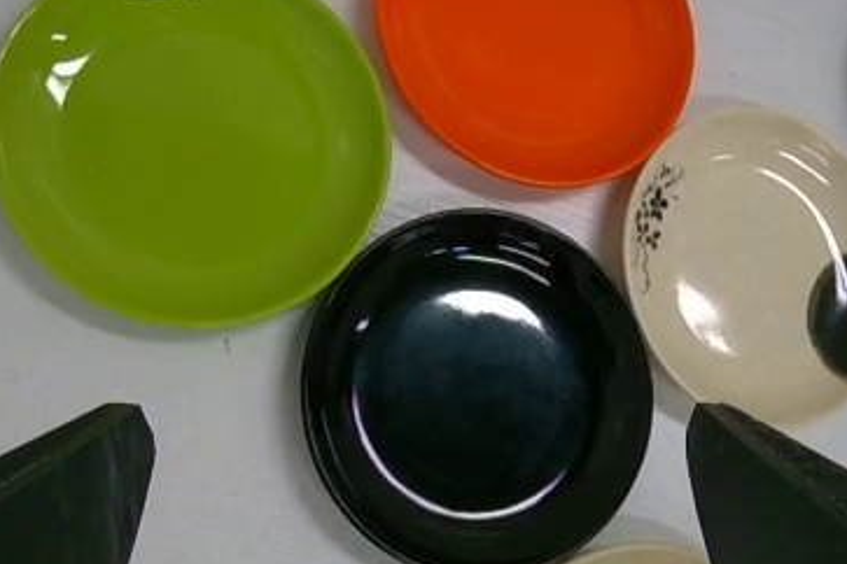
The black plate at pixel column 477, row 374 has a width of 6 in.
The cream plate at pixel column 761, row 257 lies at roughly 17 in from the camera.
